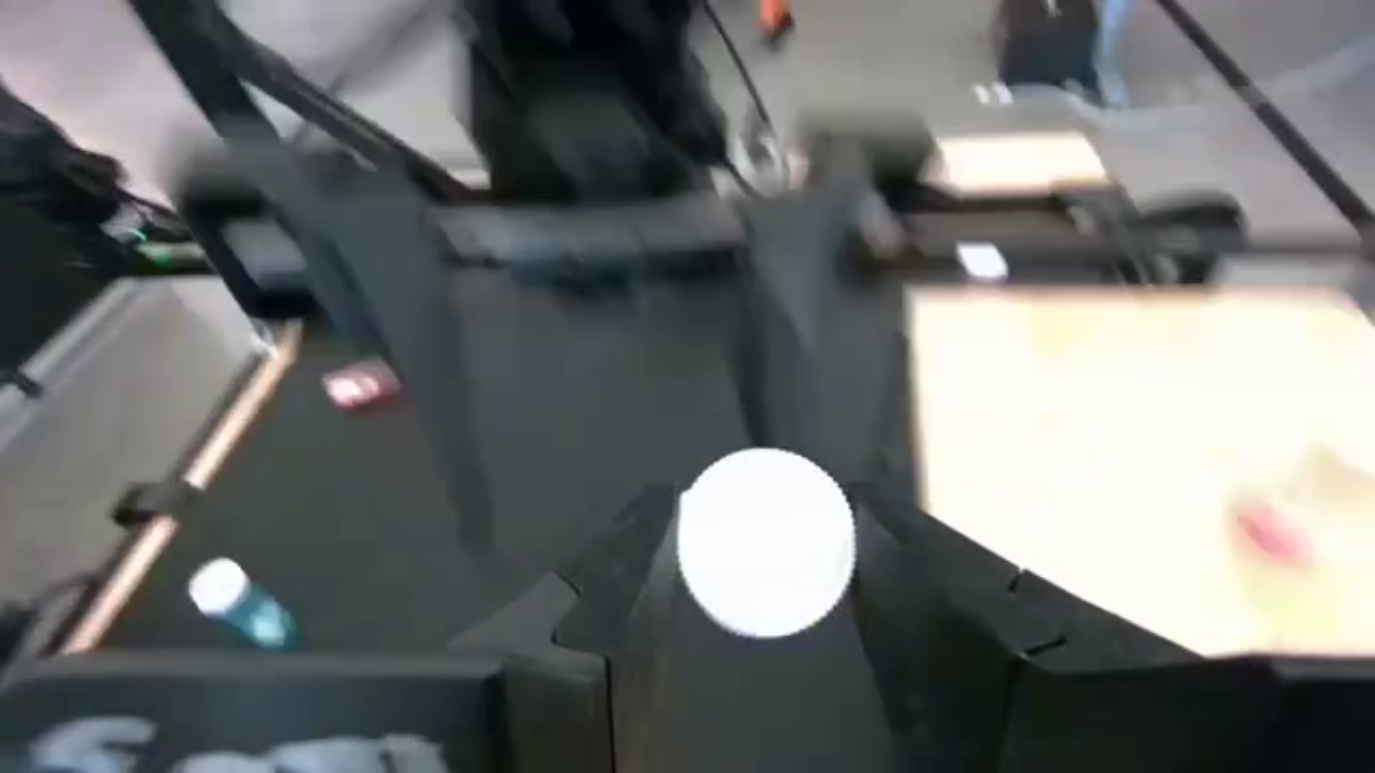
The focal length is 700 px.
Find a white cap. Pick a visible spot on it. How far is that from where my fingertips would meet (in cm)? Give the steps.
Where the fingertips would meet: pixel (757, 509), depth ≈ 10.9 cm
White cap: pixel (218, 587), depth ≈ 39.2 cm
Forward = object depth - fingertip depth = 39.2 - 10.9 = 28.3 cm
Right of the fingertips ≈ -28.0 cm
Down from the fingertips ≈ 9.4 cm
Straight-line distance = √(forward² + right² + down²) = √(28.3² + (-28.0)² + 9.4²) = 40.9 cm
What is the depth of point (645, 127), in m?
0.182
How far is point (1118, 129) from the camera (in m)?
2.244
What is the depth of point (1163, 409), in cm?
29.6
